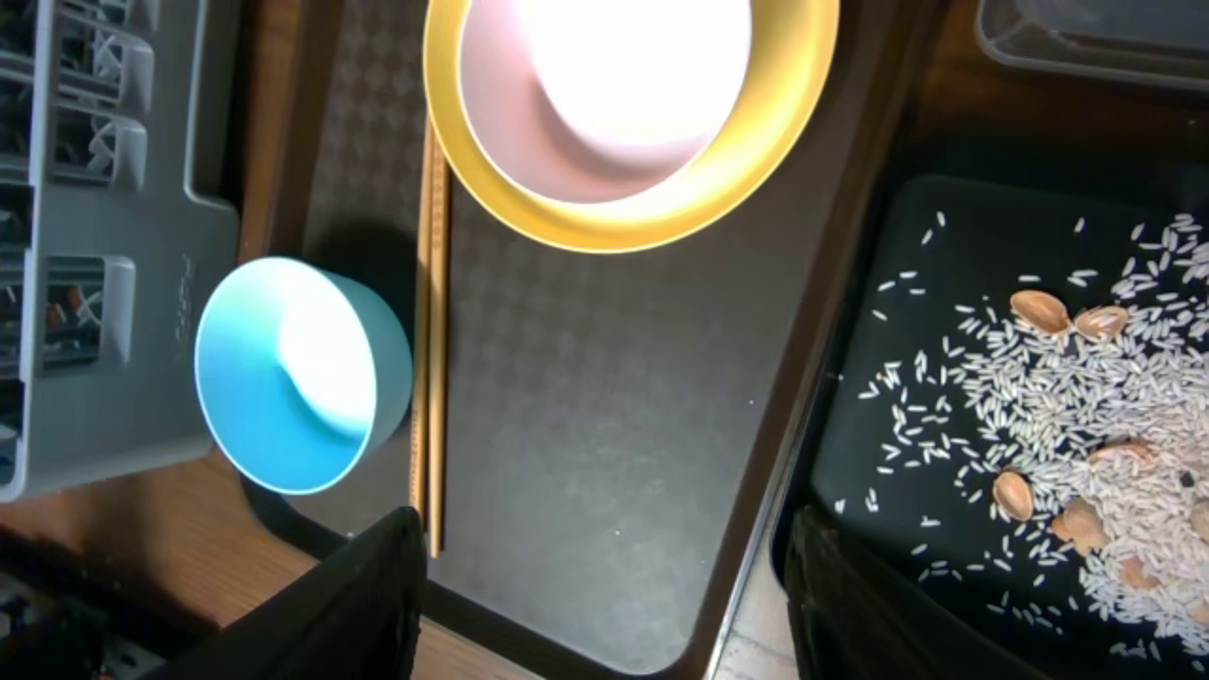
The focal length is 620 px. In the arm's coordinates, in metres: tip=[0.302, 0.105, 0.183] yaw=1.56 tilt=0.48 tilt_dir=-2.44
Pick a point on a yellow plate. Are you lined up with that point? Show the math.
Yellow plate: at (635, 223)
Going straight down, the gripper lands at: (739, 386)
Error right in the image: about -0.045 m
Error up in the image: about 0.072 m
Image right, in the arm's axes = (cos(yaw), sin(yaw)) = (cos(1.56), sin(1.56)) = (0.011, 1.000)
Image up, in the arm's axes = (-sin(yaw), cos(yaw)) = (-1.000, 0.011)
Move = error right * image right + error up * image up = -0.045 * (0.011, 1.000) + 0.072 * (-1.000, 0.011) = (-0.072, -0.044) m
Target = tip + move = (0.302, 0.105) + (-0.072, -0.044) = (0.230, 0.061) m
Distance to move = sqrt((-0.072)^2 + (-0.044)^2) = 0.084 m
Lined up (within 0.02 m)? 0.084 >= 0.02, so no
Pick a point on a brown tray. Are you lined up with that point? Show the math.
Brown tray: at (635, 357)
Going straight down, the gripper lands at: (739, 386)
Error right in the image: about -0.049 m
Error up in the image: about 0.010 m
Image right, in the arm's axes = (cos(yaw), sin(yaw)) = (cos(1.56), sin(1.56)) = (0.011, 1.000)
Image up, in the arm's axes = (-sin(yaw), cos(yaw)) = (-1.000, 0.011)
Move = error right * image right + error up * image up = -0.049 * (0.011, 1.000) + 0.010 * (-1.000, 0.011) = (-0.011, -0.049) m
Target = tip + move = (0.302, 0.105) + (-0.011, -0.049) = (0.291, 0.056) m
Distance to move = sqrt((-0.011)^2 + (-0.049)^2) = 0.050 m
Lined up (within 0.02 m)? 0.050 >= 0.02, so no
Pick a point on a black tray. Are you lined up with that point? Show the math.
Black tray: at (1013, 195)
Going straight down, the gripper lands at: (739, 386)
Error right in the image: about 0.102 m
Error up in the image: about 0.079 m
Image right, in the arm's axes = (cos(yaw), sin(yaw)) = (cos(1.56), sin(1.56)) = (0.011, 1.000)
Image up, in the arm's axes = (-sin(yaw), cos(yaw)) = (-1.000, 0.011)
Move = error right * image right + error up * image up = 0.102 * (0.011, 1.000) + 0.079 * (-1.000, 0.011) = (-0.078, 0.103) m
Target = tip + move = (0.302, 0.105) + (-0.078, 0.103) = (0.224, 0.208) m
Distance to move = sqrt((-0.078)^2 + 0.103^2) = 0.129 m
Lined up (within 0.02 m)? 0.129 >= 0.02, so no
